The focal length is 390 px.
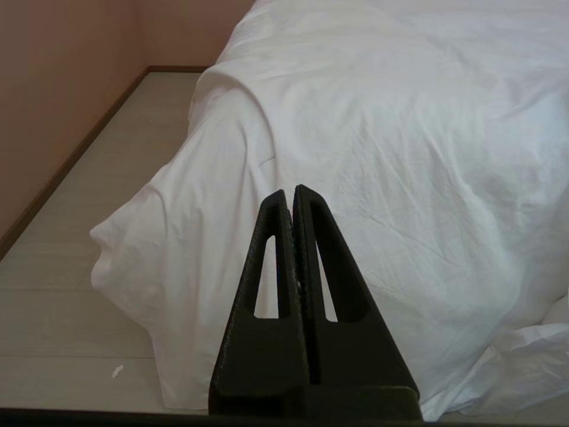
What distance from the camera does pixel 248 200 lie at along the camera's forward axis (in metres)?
0.471

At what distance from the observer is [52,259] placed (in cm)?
108.3

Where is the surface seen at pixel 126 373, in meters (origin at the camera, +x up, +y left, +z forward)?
(-0.348, 0.344, 0.809)

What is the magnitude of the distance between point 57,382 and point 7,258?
1.648ft

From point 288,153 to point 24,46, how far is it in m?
1.223

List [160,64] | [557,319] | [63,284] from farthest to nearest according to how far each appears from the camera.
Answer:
1. [160,64]
2. [63,284]
3. [557,319]

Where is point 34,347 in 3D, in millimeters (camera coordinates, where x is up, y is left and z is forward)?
(-313, 584, 850)

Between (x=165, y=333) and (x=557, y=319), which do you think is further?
(x=165, y=333)

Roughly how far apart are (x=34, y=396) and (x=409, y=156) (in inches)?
33.70

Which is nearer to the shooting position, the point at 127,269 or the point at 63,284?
the point at 127,269

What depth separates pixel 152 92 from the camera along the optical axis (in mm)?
2149

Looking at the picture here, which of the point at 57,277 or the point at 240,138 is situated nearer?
the point at 240,138

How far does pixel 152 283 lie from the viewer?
1.762 ft

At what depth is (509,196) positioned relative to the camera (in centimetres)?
47.5

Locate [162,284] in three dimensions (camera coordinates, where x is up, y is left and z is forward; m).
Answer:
(-0.100, 0.172, 0.531)

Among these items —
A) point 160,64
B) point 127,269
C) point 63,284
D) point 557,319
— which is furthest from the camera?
point 160,64

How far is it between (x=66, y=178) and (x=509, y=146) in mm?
1458

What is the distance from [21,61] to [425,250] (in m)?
1.351

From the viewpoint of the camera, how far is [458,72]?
24.27 inches

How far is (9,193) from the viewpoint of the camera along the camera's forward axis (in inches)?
44.83

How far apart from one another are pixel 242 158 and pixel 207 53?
7.645ft

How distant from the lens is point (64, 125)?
1.462 metres

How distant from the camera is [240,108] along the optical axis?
0.521 m
